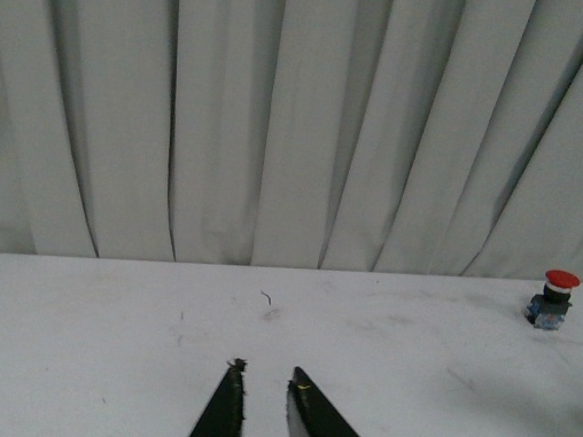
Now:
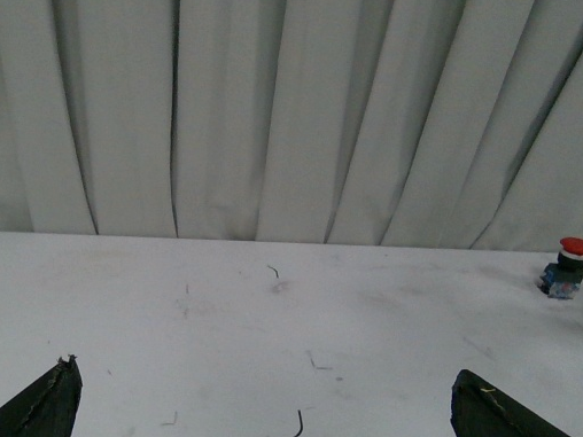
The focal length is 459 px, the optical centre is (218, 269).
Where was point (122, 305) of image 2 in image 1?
[118, 331]
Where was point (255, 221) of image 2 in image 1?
[250, 245]
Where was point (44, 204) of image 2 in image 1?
[46, 228]
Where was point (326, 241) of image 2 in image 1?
[319, 267]
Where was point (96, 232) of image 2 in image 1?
[97, 255]
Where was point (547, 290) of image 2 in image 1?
[534, 320]
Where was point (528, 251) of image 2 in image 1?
[518, 279]
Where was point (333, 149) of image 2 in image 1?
[325, 181]
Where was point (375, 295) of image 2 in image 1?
[364, 323]
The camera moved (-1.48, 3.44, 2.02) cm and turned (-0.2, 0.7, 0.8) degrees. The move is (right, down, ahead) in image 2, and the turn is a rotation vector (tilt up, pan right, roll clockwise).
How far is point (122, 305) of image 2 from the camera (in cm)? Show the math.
Match in image 1: (118, 331)
Lens distortion: small
With the camera's turn undone = (118, 331) rotated by (0.2, -0.7, -0.8) degrees = (113, 331)
Parallax in y = 331 − 305 = 26 px
Pixels from centre = 331 − 269 = 62 px
Depth = (focal length × move down − pixels from centre × move ahead) ÷ parallax = (459 × 3.44 − 62 × 2.02) ÷ 26 = (1578.96 − 125.24) ÷ 26 = 1453.72 ÷ 26 = 55.9 cm
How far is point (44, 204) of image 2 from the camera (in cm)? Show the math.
Match in image 1: (46, 228)
Lens distortion: small
With the camera's turn undone = (46, 228) rotated by (0.2, -0.7, -0.8) degrees = (39, 229)
Parallax in y = 229 − 204 = 25 px
Pixels from centre = 229 − 269 = -40 px
Depth = (focal length × move down − pixels from centre × move ahead) ÷ parallax = (459 × 3.44 − (-40) × 2.02) ÷ 25 = (1578.96 − (-80.8)) ÷ 25 = 1659.76 ÷ 25 = 66.4 cm
